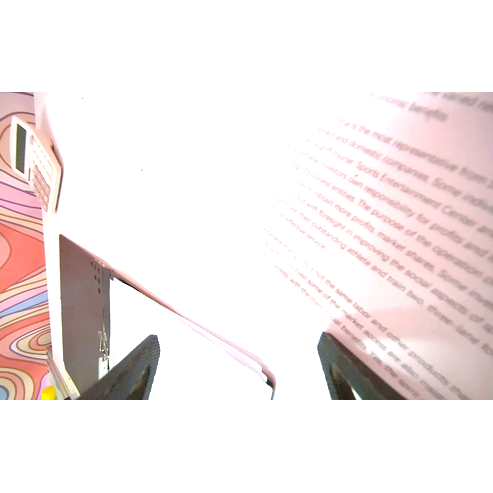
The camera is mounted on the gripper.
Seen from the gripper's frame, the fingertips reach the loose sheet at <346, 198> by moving 5.7 cm to the right, 6.8 cm up and 2.6 cm forward.
